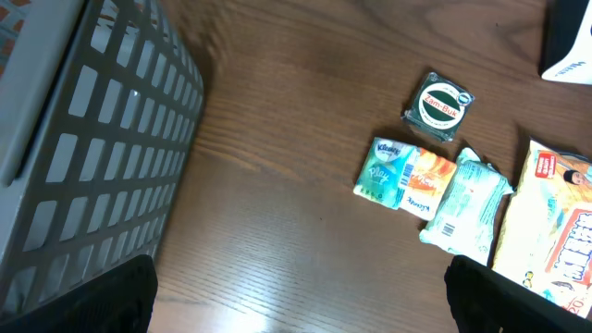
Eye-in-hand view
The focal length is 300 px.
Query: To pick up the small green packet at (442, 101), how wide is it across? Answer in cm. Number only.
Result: 6.2
